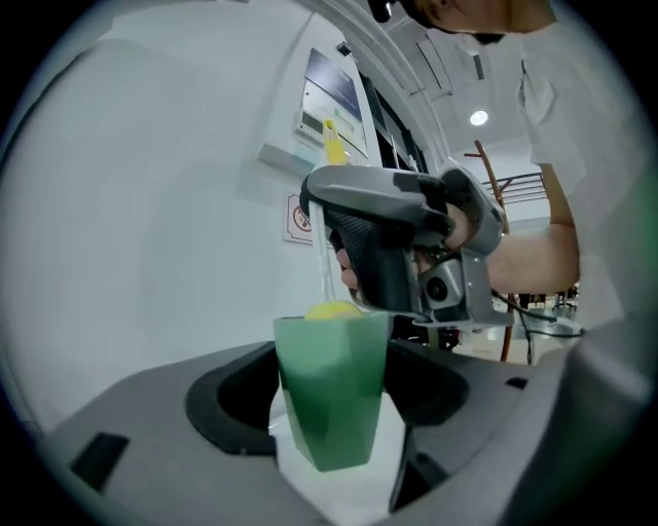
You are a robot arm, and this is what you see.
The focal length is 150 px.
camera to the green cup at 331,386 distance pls 6.1 centimeters
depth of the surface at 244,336 23.6 centimeters
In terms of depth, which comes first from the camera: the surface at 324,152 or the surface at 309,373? The surface at 309,373
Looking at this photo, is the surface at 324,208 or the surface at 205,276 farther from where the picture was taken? The surface at 205,276
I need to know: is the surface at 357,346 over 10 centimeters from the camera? Nope
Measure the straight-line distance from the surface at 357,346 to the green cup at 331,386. 2.3 centimeters
